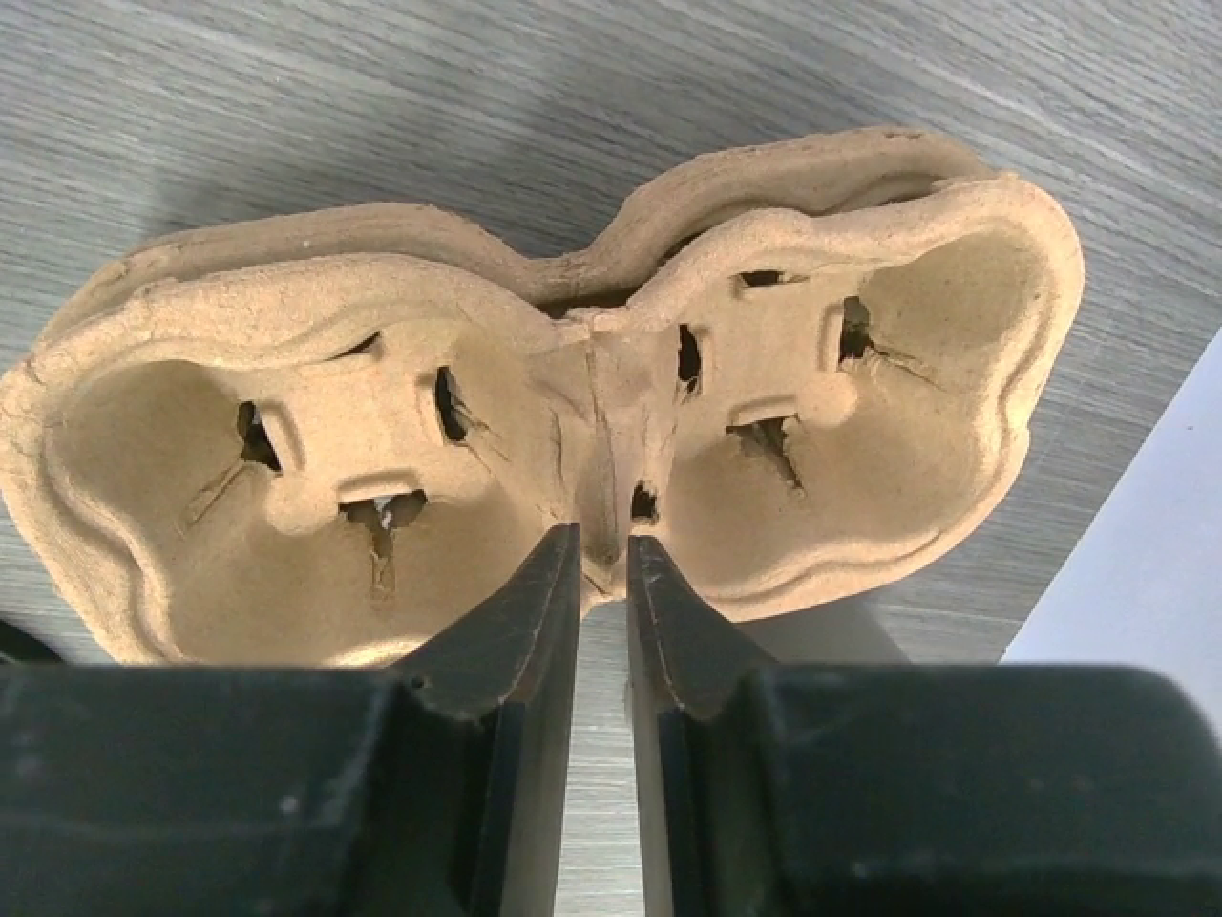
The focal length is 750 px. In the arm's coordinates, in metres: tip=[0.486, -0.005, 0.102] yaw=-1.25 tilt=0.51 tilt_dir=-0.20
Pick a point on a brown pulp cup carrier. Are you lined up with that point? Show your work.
Brown pulp cup carrier: pixel (294, 434)
Where the gripper would land: (597, 543)
Error right in the image ≈ -0.059 m
Error up in the image ≈ 0.011 m
Image right, in the arm's axes = (cos(yaw), sin(yaw)) = (cos(-1.25), sin(-1.25)) = (0.315, -0.949)
Image up, in the arm's axes = (-sin(yaw), cos(yaw)) = (0.949, 0.315)
Move = error right × image right + error up × image up = -0.059 × (0.315, -0.949) + 0.011 × (0.949, 0.315) = (-0.008, 0.059) m
Goal = tip + move = (0.486, -0.005) + (-0.008, 0.059) = (0.478, 0.054) m
Distance to move = √((-0.008)² + 0.059²) = 0.060 m
Lined up (within 0.02 m)? 0.060 ≥ 0.02, so no
